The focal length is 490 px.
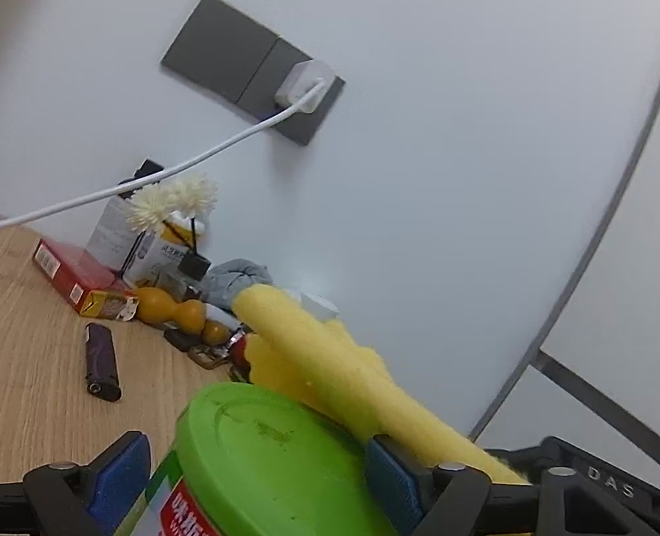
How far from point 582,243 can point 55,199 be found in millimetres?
703

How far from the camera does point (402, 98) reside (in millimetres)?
524

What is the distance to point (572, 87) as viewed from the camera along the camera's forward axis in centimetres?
60.9

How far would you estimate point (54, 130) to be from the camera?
15.69 inches

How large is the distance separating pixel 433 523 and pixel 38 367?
22.6cm

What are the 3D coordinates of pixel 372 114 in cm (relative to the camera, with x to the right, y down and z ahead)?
(4.8, -16.6, 51.6)

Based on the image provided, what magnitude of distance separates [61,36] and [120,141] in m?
0.12

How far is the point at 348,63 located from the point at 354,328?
0.30 metres

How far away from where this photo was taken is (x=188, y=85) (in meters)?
0.44

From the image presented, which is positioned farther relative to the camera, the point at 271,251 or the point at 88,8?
the point at 271,251

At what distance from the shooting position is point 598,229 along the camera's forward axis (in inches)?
27.47

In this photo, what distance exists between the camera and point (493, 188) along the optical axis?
603mm

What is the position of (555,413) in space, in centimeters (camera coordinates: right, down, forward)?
(32.4, 19.3, 62.7)

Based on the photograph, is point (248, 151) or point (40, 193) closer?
point (40, 193)

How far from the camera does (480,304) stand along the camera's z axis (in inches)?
25.54

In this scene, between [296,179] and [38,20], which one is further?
[296,179]

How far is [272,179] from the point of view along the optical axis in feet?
1.63

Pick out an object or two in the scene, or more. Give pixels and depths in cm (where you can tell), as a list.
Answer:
- jar [197, 535]
- lighter [102, 365]: 25.4 cm
- green lid [283, 477]
- cloth [328, 362]
